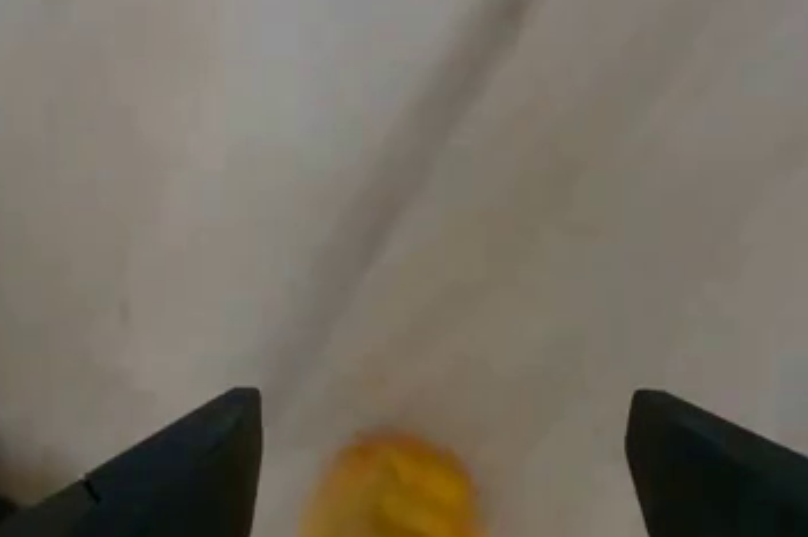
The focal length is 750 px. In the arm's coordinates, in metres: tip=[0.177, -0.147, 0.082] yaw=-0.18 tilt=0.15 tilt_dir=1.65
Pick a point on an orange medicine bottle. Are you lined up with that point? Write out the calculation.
Orange medicine bottle: at (384, 515)
Where the gripper would land: (436, 339)
Offset right in the image ≈ -0.010 m
Offset up in the image ≈ -0.027 m
Image right, in the arm's axes = (cos(yaw), sin(yaw)) = (cos(-0.18), sin(-0.18)) = (0.984, -0.179)
Image up, in the arm's axes = (-sin(yaw), cos(yaw)) = (0.179, 0.984)
Move = offset right * image right + offset up * image up = -0.010 * (0.984, -0.179) + (-0.027) * (0.179, 0.984) = (-0.015, -0.025) m
Goal = tip + move = (0.177, -0.147) + (-0.015, -0.025) = (0.162, -0.172) m
Length of the move = sqrt((-0.015)^2 + (-0.025)^2) = 0.029 m
Lined up (within 0.02 m)? 0.029 >= 0.02, so no
